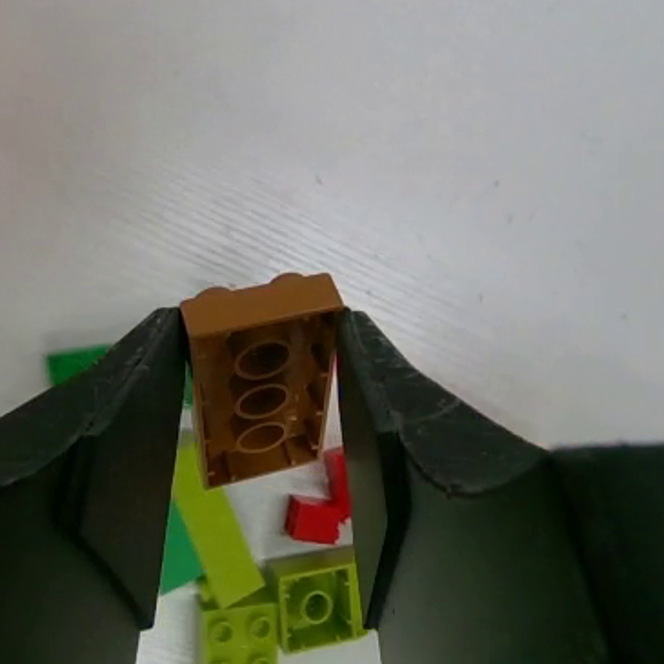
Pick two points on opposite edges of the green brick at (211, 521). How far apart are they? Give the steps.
Actual span ~ 1.8 cm
Endpoints: (188, 532), (231, 513)
Span in the image = sqrt((231 - 188)**2 + (532 - 513)**2) = 47 px
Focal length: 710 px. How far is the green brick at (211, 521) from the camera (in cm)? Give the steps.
Distance from the camera = focal length * actual span / span in the image = 710 * 1.8 / 47 = 27.2 cm
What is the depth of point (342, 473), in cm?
31.0
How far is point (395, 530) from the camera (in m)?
0.072
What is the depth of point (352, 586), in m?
0.298
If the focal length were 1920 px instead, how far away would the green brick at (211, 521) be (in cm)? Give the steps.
Distance from the camera = focal length * actual span / span in the image = 1920 * 1.8 / 47 = 73.5 cm
